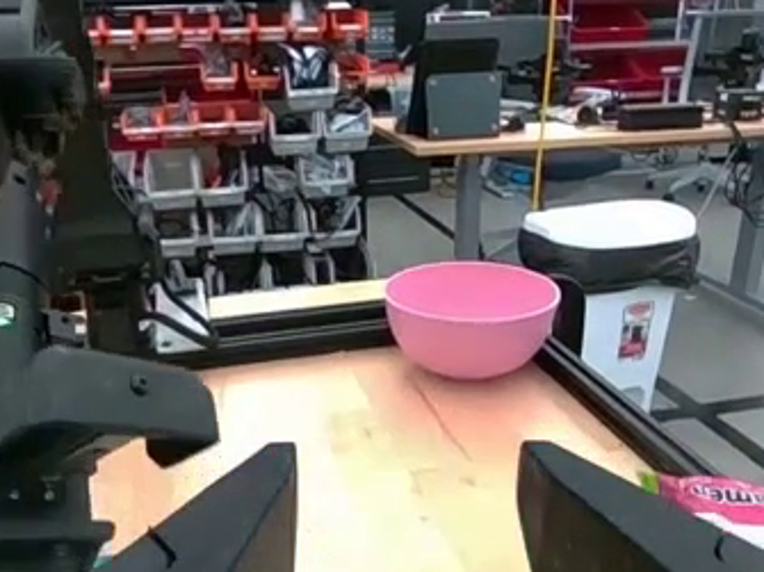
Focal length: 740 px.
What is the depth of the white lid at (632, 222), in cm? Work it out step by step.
Physical size ≈ 44.0 cm
Edge pixels: (535, 232), (694, 217)
Apparent size = √((694 − 535)² + (232 − 217)²) = 160 px
Depth = focal length × physical size ÷ apparent size = 740 × 44.0 ÷ 160 = 203.5 cm
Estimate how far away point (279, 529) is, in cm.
8.8
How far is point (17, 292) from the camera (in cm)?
23.7
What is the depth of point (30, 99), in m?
0.253
